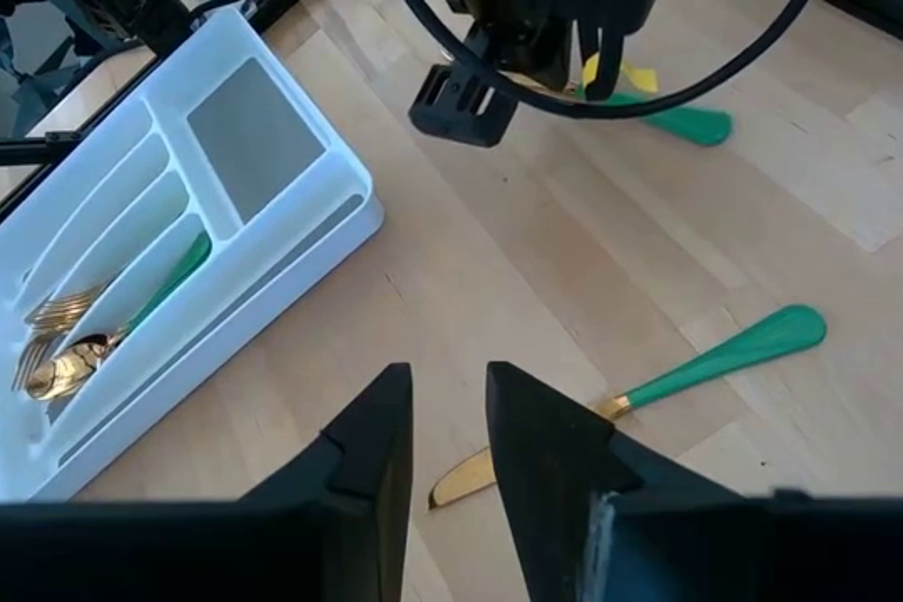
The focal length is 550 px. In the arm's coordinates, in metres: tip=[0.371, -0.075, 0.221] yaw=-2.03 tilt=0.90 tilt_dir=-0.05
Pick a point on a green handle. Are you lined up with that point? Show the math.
Green handle: pixel (791, 328)
Spot straight below the gripper: (608, 495)
Offset right in the picture ≈ 0.101 m
Offset up in the picture ≈ 0.074 m
Picture right, in the arm's axes = (cos(yaw), sin(yaw)) = (cos(-2.03), sin(-2.03)) = (-0.443, -0.896)
Picture up, in the arm's axes = (-sin(yaw), cos(yaw)) = (0.896, -0.443)
Move = offset right × picture right + offset up × picture up = 0.101 × (-0.443, -0.896) + 0.074 × (0.896, -0.443) = (0.022, -0.123) m
Target = tip + move = (0.371, -0.075) + (0.022, -0.123) = (0.393, -0.198) m
Distance to move = √(0.022² + (-0.123)²) = 0.125 m
Lined up (within 0.02 m)? 0.125 ≥ 0.02, so no
